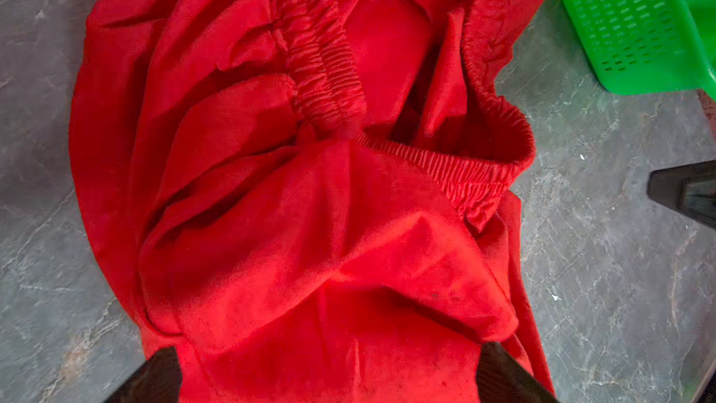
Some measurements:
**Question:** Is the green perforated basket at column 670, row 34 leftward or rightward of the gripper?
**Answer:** Right

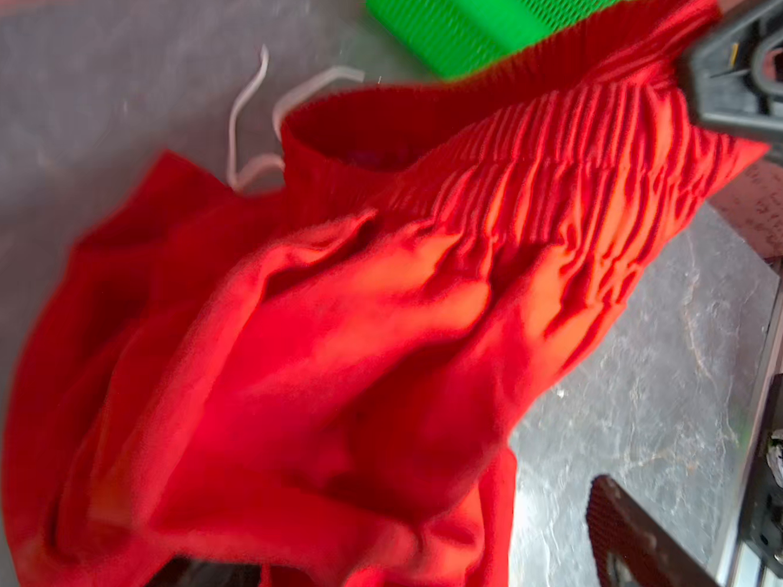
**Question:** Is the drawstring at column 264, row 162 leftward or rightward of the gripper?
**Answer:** Left

